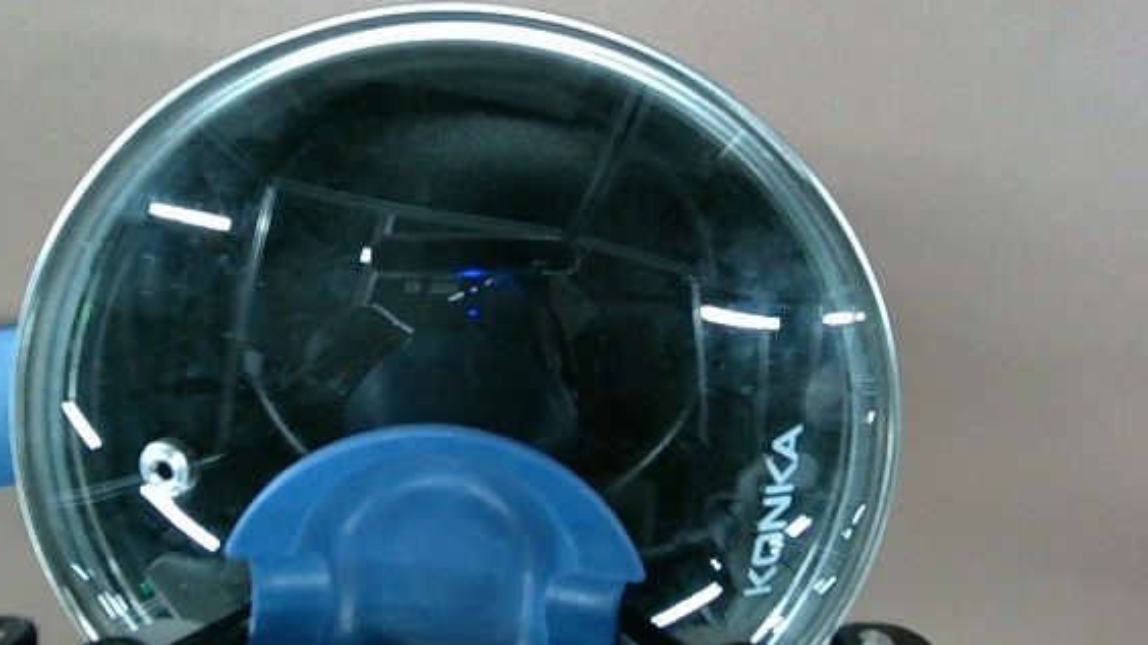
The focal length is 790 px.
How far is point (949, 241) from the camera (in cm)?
25.2
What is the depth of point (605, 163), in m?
0.164
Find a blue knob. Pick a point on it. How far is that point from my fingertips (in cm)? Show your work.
Where the fingertips would meet: at (453, 565), depth: about 16.4 cm
Blue knob: at (432, 554), depth: about 12.4 cm
Ahead = object depth - fingertip depth = 12.4 - 16.4 = -4.0 cm
Right of the fingertips: about -0.1 cm
Down from the fingertips: about -1.7 cm
Total distance = sqrt(ahead^2 + right^2 + down^2) = sqrt((-4.0)^2 + (-0.1)^2 + (-1.7)^2) = 4.3 cm
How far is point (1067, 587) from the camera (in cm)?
29.0
